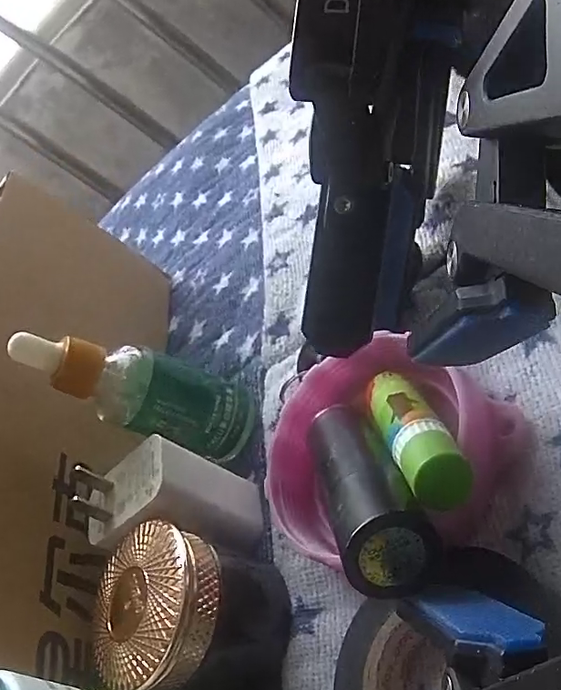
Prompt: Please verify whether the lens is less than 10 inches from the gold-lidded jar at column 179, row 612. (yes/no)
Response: yes

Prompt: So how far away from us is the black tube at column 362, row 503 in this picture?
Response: 6.1 inches

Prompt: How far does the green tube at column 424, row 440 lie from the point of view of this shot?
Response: 6.3 inches

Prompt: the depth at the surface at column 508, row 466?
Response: 7.0 inches

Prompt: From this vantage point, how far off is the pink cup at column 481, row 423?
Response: 6.9 inches

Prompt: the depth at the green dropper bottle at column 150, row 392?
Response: 9.5 inches

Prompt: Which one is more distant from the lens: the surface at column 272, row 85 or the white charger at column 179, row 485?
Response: the surface at column 272, row 85

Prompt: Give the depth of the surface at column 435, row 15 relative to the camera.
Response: 7.1 inches

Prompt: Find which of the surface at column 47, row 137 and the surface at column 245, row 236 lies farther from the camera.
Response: the surface at column 47, row 137

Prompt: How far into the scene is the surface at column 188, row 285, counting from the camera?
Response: 14.6 inches

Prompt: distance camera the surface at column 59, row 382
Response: 9.2 inches

